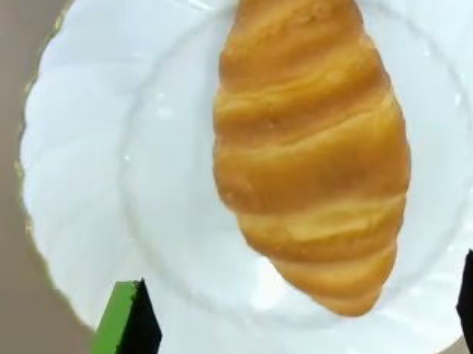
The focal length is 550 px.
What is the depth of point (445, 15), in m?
0.196
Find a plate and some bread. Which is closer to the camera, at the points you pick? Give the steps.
Plate: at (121, 202), depth ≈ 20.8 cm
Bread: at (312, 157), depth ≈ 17.0 cm
Compare the depths: 17.0 < 20.8
Answer: bread
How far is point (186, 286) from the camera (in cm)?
22.2
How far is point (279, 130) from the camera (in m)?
0.172
